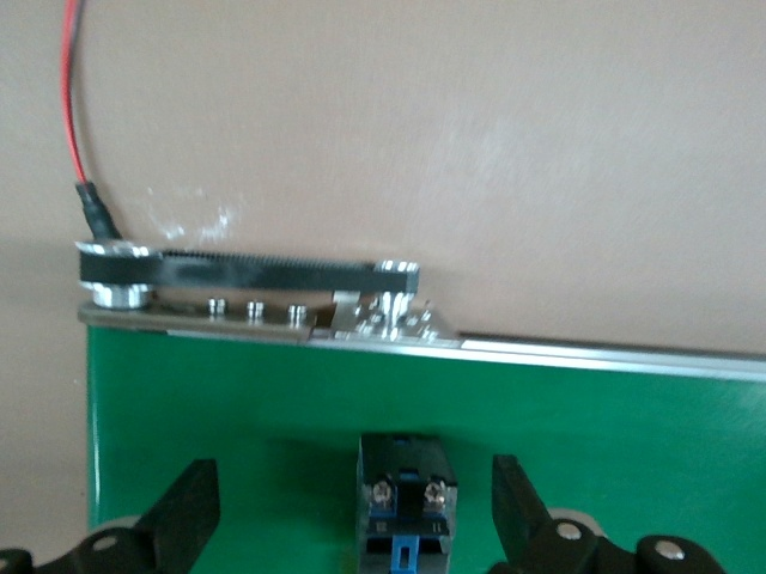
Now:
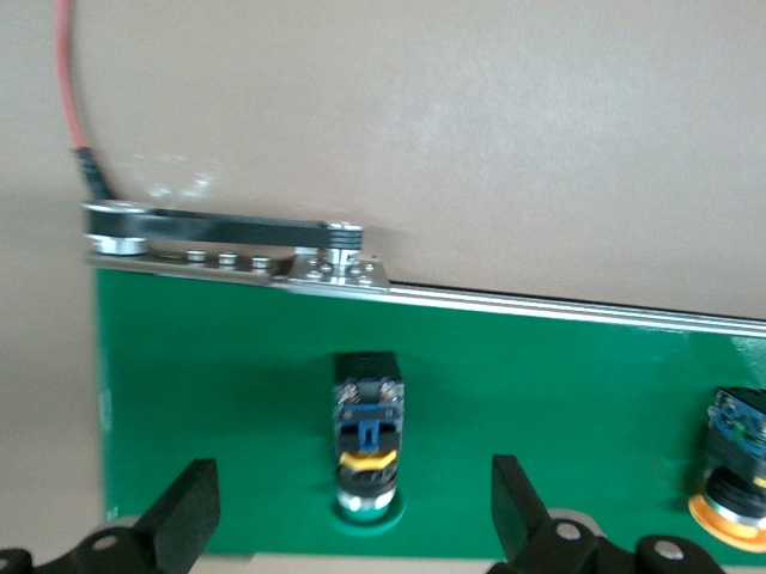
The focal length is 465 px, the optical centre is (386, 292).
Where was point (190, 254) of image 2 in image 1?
[208, 304]
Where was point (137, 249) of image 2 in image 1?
[141, 299]
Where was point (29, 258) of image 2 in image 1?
[21, 313]
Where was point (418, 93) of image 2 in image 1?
[476, 108]
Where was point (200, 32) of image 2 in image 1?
[223, 47]
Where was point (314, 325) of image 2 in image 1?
[364, 393]
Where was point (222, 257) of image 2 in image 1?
[248, 307]
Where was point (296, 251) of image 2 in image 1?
[336, 298]
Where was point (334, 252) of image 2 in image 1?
[385, 298]
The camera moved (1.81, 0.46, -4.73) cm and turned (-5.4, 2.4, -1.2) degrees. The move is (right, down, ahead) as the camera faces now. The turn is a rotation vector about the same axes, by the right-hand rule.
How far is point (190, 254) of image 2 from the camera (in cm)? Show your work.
Same point in image 1: (208, 304)
Lens distortion: small
With the camera's turn undone = (208, 304) rotated by (5.4, -2.4, 1.2) degrees = (185, 256)
Shift in x = 185 - 190 = -5 px, too small to triangulate
Depth ≈ 21.2 cm
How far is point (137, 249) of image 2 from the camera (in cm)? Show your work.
Same point in image 1: (141, 299)
Lens distortion: small
With the camera's turn undone = (141, 299) rotated by (5.4, -2.4, 1.2) degrees = (115, 249)
Shift in x = 115 - 137 = -22 px
Pixels from centre = 115 - 386 = -271 px
Depth = (focal length * move right - pixels from centre * move ahead) / shift = (465 * 1.81 - (-271) * (-4.73)) / (-22) = (841.65 - 1281.83) / (-22) = -440.18 / (-22) = 20.0 cm
